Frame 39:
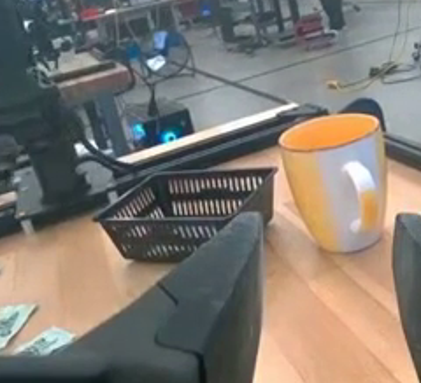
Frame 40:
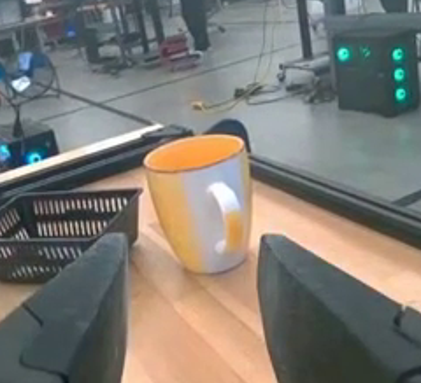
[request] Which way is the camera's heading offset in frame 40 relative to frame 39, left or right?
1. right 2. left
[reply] 1
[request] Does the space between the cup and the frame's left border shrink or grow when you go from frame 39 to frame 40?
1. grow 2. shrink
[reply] 2
